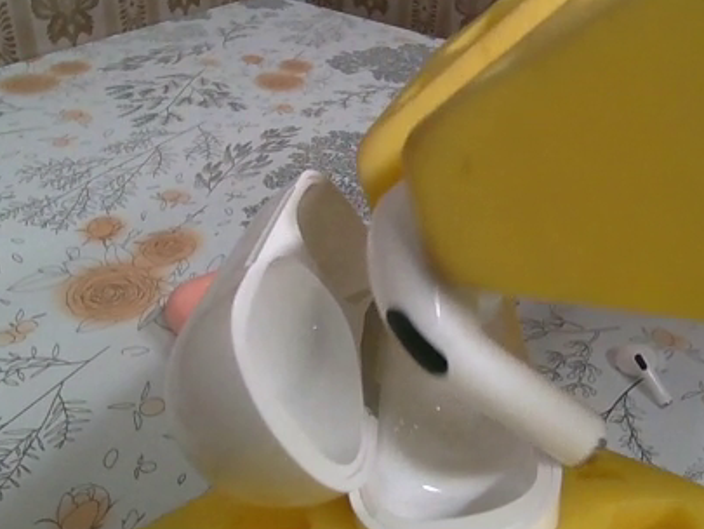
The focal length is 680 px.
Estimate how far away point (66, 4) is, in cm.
59.1
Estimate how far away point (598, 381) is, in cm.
30.7
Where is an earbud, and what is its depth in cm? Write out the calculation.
Location: (437, 326)
Endpoints: (371, 227), (570, 464)
Apparent size = √((570 − 371)² + (464 − 227)²) = 309 px
Real size ≈ 3.0 cm
Depth = focal length × real size / apparent size = 680 × 3.0 / 309 = 6.6 cm
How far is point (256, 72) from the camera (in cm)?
56.8
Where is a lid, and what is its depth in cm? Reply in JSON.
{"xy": [263, 378], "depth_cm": 5.7}
